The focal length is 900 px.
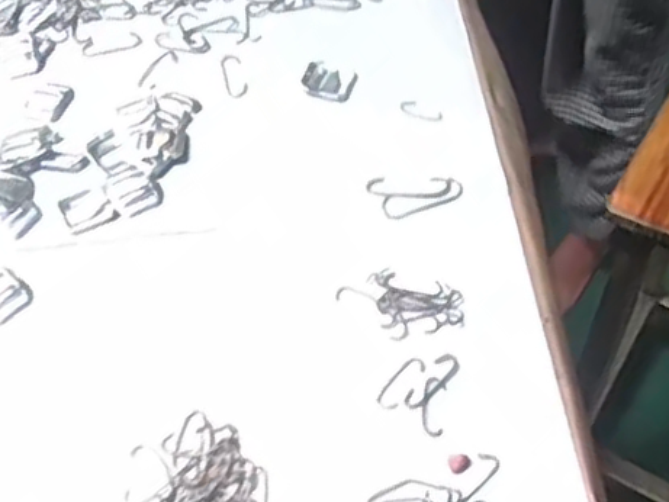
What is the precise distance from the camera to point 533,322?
49.6 centimetres

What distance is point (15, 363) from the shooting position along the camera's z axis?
20.54 inches

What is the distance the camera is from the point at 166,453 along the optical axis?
47.6cm

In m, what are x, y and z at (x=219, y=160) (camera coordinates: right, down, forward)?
(-0.075, -0.060, 0.597)

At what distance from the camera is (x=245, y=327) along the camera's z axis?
51.4 centimetres

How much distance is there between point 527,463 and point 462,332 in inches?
3.24

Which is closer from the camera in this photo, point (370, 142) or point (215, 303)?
point (215, 303)

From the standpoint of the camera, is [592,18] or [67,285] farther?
[592,18]

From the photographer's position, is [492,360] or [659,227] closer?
[492,360]

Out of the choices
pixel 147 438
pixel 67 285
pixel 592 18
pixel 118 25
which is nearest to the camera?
pixel 147 438

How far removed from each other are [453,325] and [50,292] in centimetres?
23.7

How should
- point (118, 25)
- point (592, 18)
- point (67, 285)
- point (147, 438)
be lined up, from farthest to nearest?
point (592, 18)
point (118, 25)
point (67, 285)
point (147, 438)

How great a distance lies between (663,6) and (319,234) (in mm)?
626

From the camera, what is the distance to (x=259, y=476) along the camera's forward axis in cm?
46.3

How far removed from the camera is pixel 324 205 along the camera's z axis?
56.5 centimetres

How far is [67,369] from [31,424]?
0.035 meters

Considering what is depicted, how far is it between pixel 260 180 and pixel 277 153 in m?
0.026

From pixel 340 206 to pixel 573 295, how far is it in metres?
1.023

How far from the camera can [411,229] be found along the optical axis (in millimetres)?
543

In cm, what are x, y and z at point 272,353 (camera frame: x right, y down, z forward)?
(-3.4, 5.6, 50.3)

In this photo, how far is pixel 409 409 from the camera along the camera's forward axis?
1.565 ft

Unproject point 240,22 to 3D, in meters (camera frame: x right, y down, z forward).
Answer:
(-0.071, -0.173, 0.679)

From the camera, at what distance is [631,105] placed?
112.8 cm
